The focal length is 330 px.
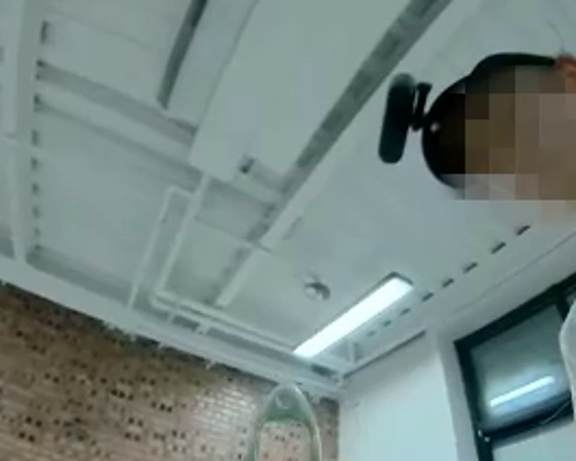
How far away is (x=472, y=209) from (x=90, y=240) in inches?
117.43

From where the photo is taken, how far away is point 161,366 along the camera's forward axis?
8.415 feet

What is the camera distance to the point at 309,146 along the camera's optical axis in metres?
1.98

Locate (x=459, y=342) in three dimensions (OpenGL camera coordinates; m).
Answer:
(1.573, -0.956, -2.679)

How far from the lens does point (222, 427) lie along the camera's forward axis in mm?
2458

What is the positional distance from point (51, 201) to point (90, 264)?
708 millimetres

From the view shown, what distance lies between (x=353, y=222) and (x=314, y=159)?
23.53 inches

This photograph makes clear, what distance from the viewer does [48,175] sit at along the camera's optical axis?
2159 millimetres

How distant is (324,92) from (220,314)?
1920 mm

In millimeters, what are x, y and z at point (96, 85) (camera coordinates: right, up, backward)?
(-1107, 904, -1785)

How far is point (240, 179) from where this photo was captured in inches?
85.38

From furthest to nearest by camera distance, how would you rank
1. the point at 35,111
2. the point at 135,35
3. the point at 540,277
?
1. the point at 540,277
2. the point at 35,111
3. the point at 135,35

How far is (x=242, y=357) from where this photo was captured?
294.7 centimetres

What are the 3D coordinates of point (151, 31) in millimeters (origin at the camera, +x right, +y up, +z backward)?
(-687, 1066, -1587)

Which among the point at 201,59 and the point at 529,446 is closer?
the point at 201,59

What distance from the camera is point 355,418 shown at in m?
2.88

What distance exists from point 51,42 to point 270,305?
8.346 feet

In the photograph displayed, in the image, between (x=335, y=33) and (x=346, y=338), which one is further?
(x=346, y=338)

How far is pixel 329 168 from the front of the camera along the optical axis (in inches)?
72.93

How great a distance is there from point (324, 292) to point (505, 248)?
1.45 meters

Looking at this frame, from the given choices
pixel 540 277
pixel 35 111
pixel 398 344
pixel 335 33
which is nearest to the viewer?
pixel 335 33

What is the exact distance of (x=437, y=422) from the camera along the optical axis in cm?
212.1

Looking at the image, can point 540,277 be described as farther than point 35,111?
Yes
